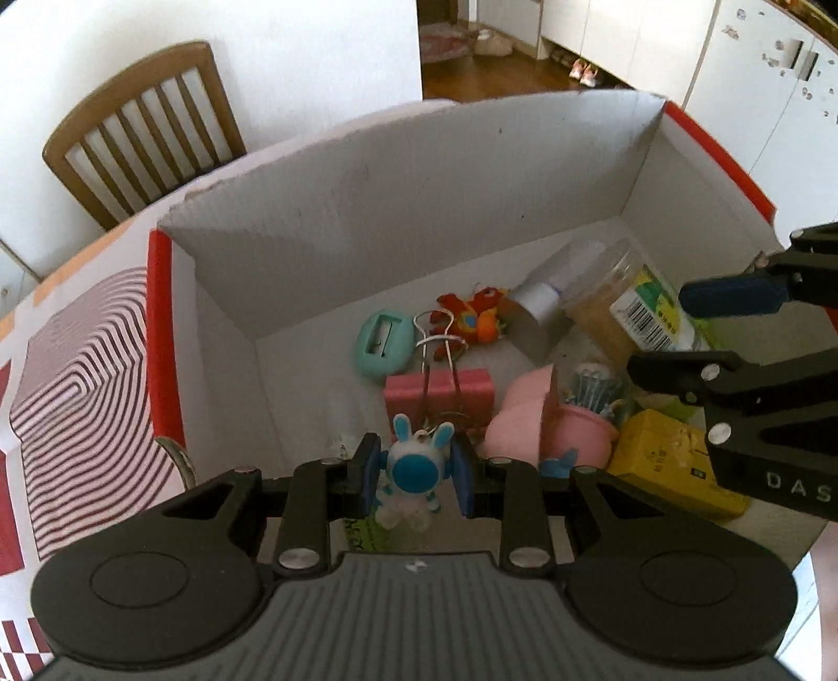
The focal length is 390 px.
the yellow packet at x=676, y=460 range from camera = 13.6 cm
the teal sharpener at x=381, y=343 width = 3.1 cm
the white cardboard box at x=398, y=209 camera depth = 18.0 cm
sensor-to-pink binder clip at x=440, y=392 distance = 17.2 cm
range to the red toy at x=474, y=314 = 20.7 cm
